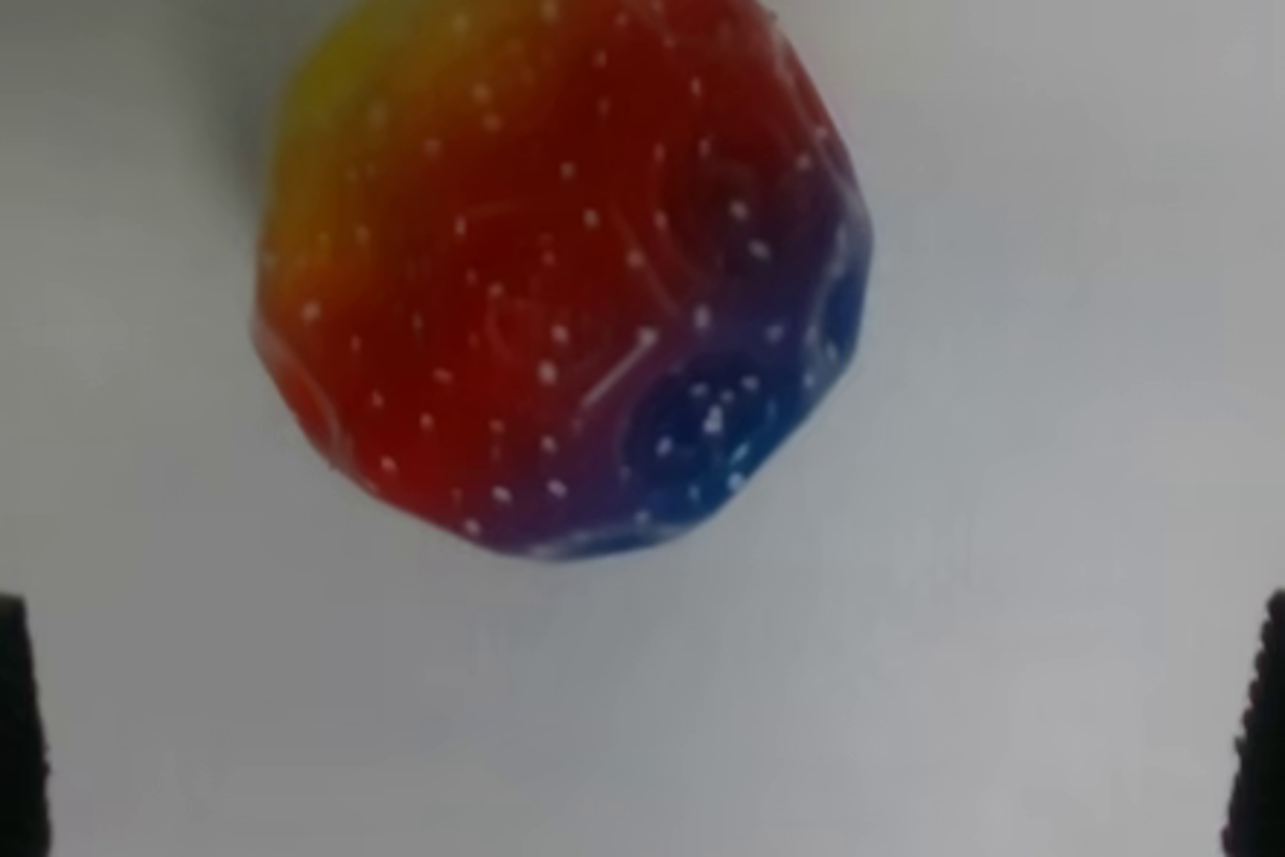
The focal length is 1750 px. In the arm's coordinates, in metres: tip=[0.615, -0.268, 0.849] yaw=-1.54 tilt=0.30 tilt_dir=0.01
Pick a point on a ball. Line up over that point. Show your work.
Ball: at (563, 246)
Going straight down, the gripper lands at: (641, 548)
Gap right in the picture ≈ -0.007 m
Gap up in the picture ≈ 0.031 m
Picture right, in the arm's axes = (cos(yaw), sin(yaw)) = (cos(-1.54), sin(-1.54)) = (0.031, -1.000)
Picture up, in the arm's axes = (-sin(yaw), cos(yaw)) = (1.000, 0.031)
Move = gap right × picture right + gap up × picture up = -0.007 × (0.031, -1.000) + 0.031 × (1.000, 0.031) = (0.031, 0.008) m
New position = tip + move = (0.615, -0.268) + (0.031, 0.008) = (0.646, -0.260) m
Distance to move = √(0.031² + 0.008²) = 0.032 m
Lined up to begin with (within 0.02 m)? 0.032 ≥ 0.02, so no
